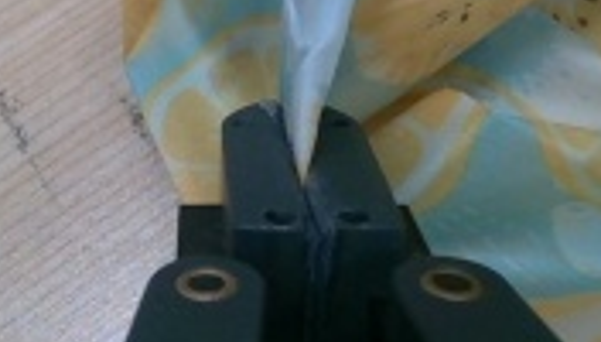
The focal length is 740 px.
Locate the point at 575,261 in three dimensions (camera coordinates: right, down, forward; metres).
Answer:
(0.037, 0.012, 0.109)

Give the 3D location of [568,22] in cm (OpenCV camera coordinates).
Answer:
(4.1, -2.3, 11.9)

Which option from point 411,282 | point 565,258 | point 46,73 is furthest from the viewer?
point 46,73

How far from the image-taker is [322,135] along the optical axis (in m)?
0.10

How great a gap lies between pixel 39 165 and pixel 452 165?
7.5 cm

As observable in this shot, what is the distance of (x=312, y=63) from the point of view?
0.305 feet

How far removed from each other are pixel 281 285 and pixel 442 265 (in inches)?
0.66

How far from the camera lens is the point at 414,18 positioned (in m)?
0.10

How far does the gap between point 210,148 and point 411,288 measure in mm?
50

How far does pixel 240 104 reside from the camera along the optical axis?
11.8 cm

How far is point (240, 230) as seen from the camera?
0.258 feet

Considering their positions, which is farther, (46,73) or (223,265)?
(46,73)

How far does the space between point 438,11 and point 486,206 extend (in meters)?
0.03

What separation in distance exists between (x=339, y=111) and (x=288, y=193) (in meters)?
0.03

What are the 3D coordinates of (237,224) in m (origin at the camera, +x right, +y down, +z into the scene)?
(-0.007, 0.006, 0.079)

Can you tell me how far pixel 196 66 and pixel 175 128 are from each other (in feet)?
0.04

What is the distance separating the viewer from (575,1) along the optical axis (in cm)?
11.9

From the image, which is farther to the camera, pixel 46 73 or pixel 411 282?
pixel 46 73

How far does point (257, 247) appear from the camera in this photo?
0.260 feet

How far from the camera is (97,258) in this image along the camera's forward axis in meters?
0.13

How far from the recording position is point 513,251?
111 mm

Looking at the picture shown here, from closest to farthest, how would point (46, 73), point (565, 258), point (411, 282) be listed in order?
point (411, 282) < point (565, 258) < point (46, 73)

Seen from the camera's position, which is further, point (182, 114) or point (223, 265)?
point (182, 114)
